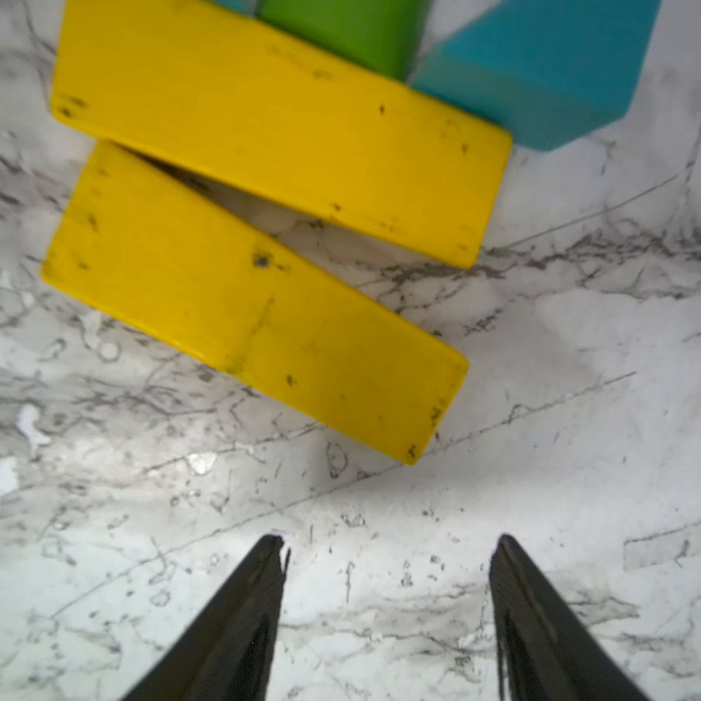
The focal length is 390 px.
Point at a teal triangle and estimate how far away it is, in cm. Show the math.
Pixel: (540, 67)
Opposite edges: (413, 75), (639, 75)
Apparent size = 639 - 413 = 226 px
Physical size ~ 4.4 cm
Depth = focal length * physical size / apparent size = 390 * 4.4 / 226 = 7.6 cm
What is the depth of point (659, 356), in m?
0.123
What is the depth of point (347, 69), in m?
0.080
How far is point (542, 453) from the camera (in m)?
0.123
